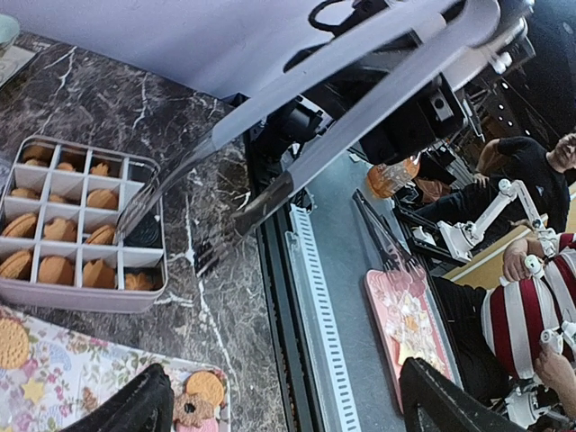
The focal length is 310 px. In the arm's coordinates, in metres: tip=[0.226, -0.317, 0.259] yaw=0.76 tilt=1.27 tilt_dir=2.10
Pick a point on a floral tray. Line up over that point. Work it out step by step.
Floral tray: pixel (73, 371)
Where the gripper would land: (140, 418)
Gap right in the picture ~ -0.075 m
Gap up in the picture ~ 0.027 m
Picture right, in the arm's axes = (cos(yaw), sin(yaw)) = (cos(0.76), sin(0.76)) = (0.725, 0.689)
Picture up, in the arm's axes = (-sin(yaw), cos(yaw)) = (-0.689, 0.725)
Move = gap right * picture right + gap up * picture up = -0.075 * (0.725, 0.689) + 0.027 * (-0.689, 0.725) = (-0.073, -0.032) m
New position = tip + move = (0.226, -0.317) + (-0.073, -0.032) = (0.153, -0.349) m
Length of the move = sqrt((-0.073)**2 + (-0.032)**2) = 0.080 m
Lined up to begin with (within 0.02 m)? 0.080 >= 0.02, so no
